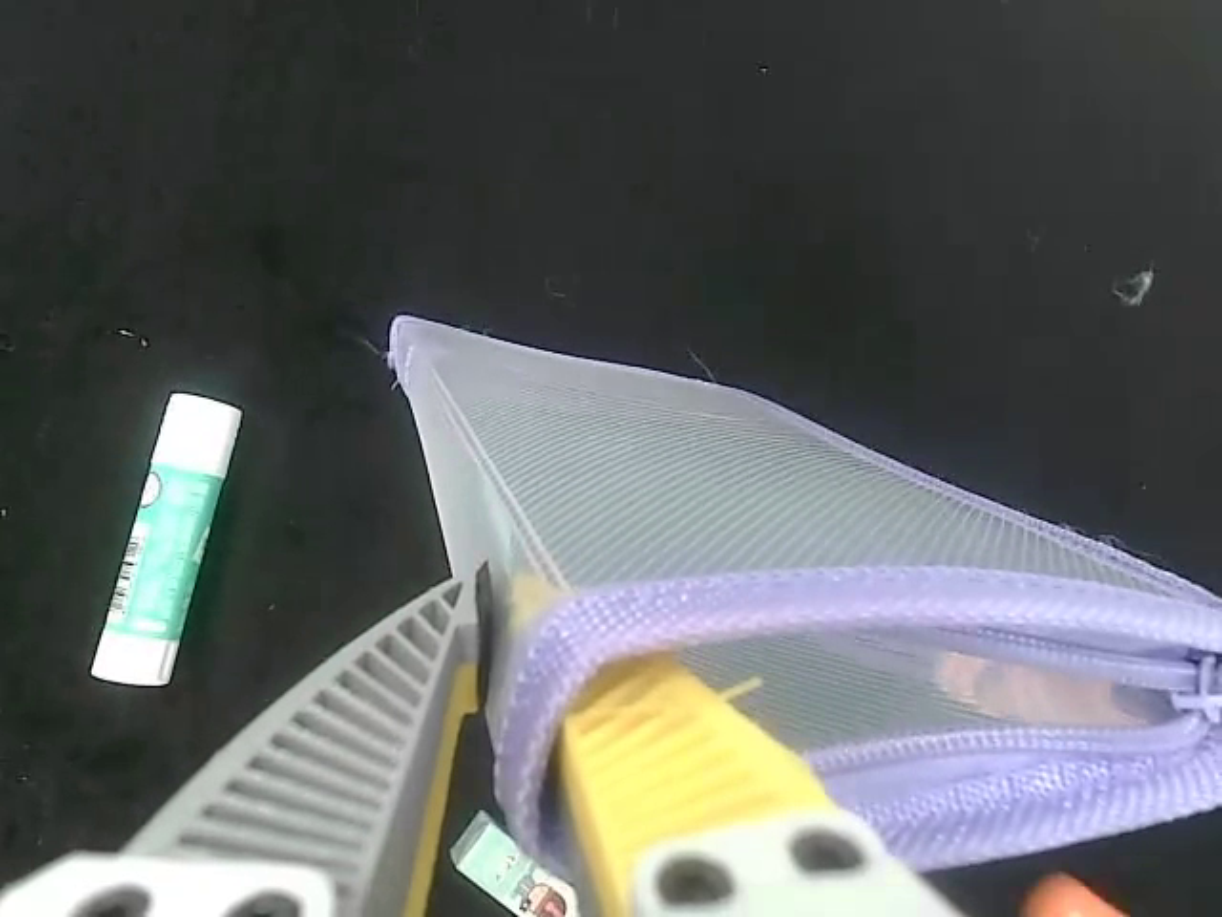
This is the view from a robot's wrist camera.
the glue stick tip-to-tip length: 8.2 centimeters.
